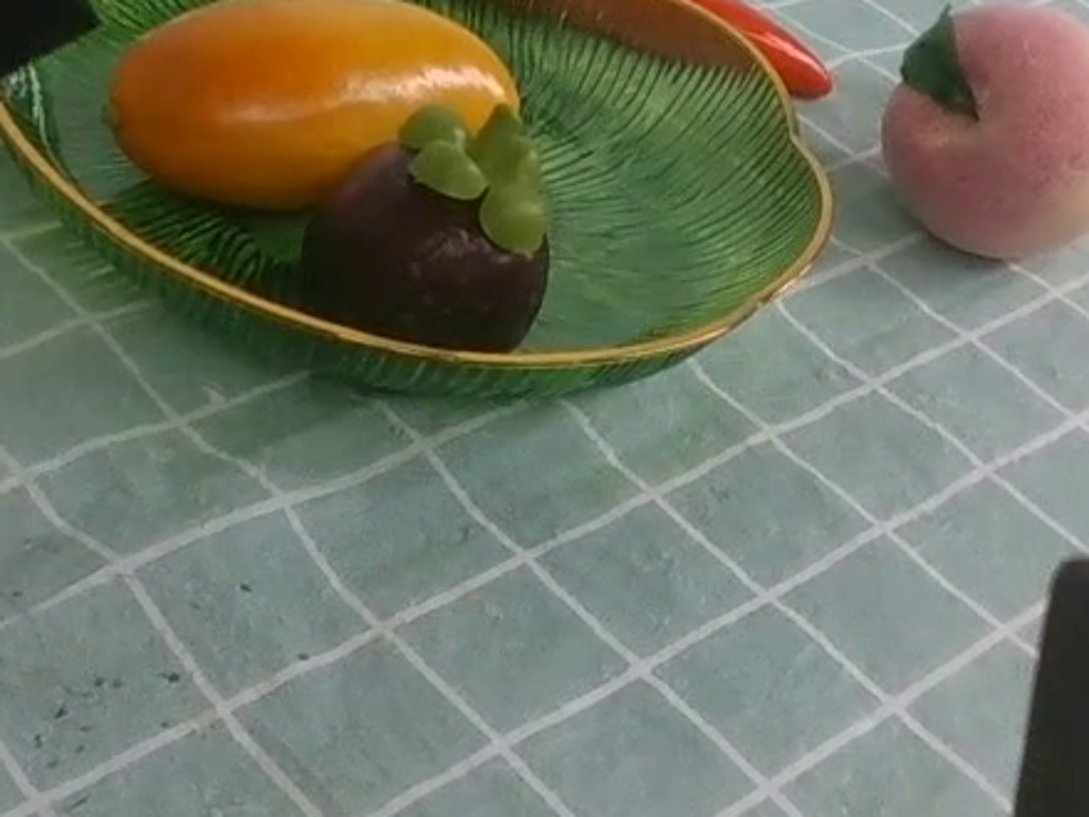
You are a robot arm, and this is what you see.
1. Rejecting the object shown lower in the frame, which of the carrot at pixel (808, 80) or the mangosteen would be chosen?
the carrot
2. Measuring sideways from the mango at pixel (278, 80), which edge of the frame, right or left, could a ruler reach only in the longest distance?
right
3. Which should a helper touch first if told to work through the objects from right to left in this photo, the mangosteen or the carrot?
the carrot
4. After a quarter turn counterclockwise, is the mango above or below the carrot?
below
